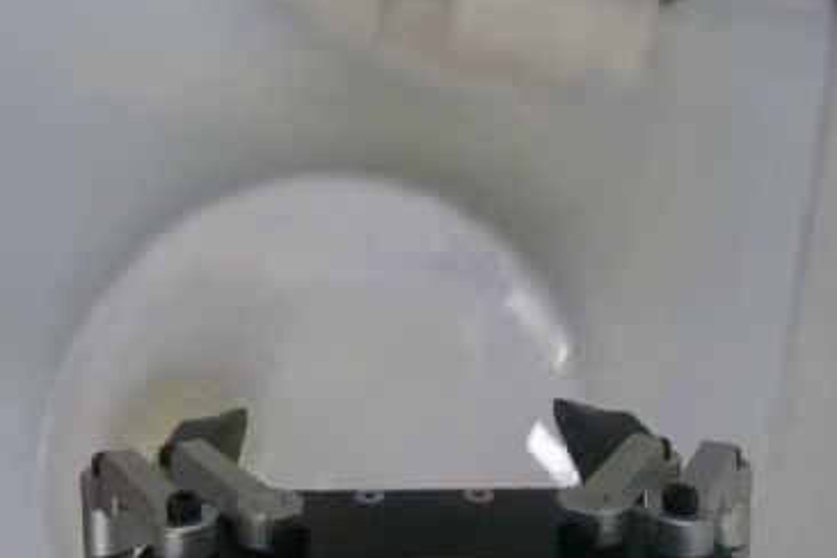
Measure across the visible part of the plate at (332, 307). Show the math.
Actual size ≈ 29.4 cm
Opposite edges: (42, 471), (543, 285)
Size in the image = √((543 − 42)² + (471 − 285)²) = 534 px
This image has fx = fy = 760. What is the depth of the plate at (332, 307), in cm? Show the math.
Distance = focal length × actual size / size in the image = 760 × 29.4 / 534 = 41.8 cm
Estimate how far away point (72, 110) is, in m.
0.401
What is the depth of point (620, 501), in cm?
15.5
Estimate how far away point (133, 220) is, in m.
0.410
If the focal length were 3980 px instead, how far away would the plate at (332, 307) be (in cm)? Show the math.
Distance = focal length × actual size / size in the image = 3980 × 29.4 / 534 = 219.1 cm
